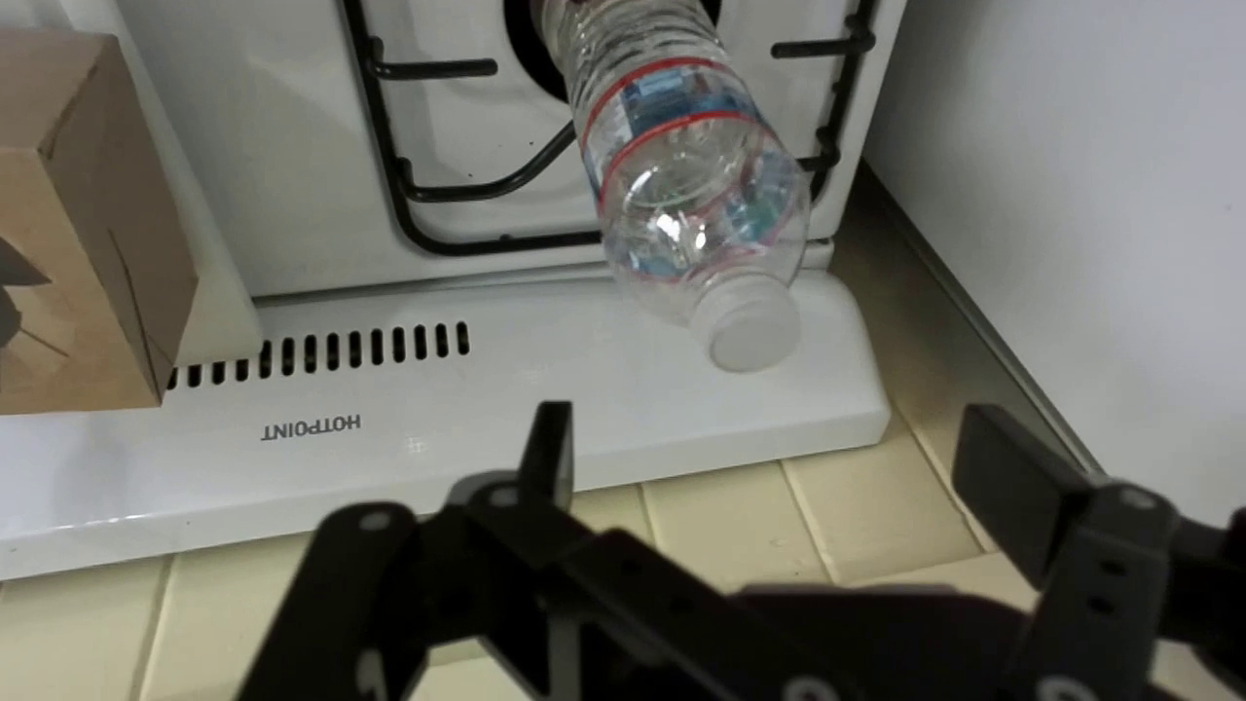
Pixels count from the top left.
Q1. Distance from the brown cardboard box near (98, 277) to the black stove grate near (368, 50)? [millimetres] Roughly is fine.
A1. approx. 142 millimeters

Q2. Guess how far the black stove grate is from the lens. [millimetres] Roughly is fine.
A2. approx. 300 millimeters

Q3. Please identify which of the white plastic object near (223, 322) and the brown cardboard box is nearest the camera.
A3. the brown cardboard box

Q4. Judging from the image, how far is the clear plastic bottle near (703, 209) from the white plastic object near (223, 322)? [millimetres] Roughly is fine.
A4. approx. 250 millimeters

